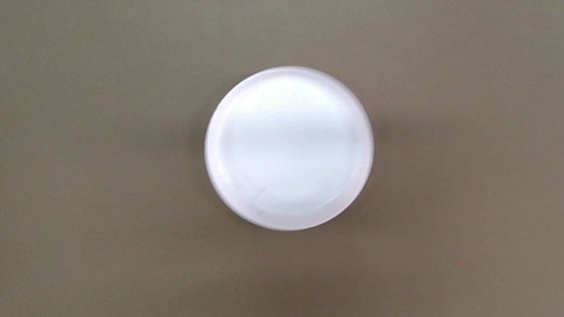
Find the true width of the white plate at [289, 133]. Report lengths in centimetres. Roughly 19cm.
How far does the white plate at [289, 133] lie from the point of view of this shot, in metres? That's 0.51m.
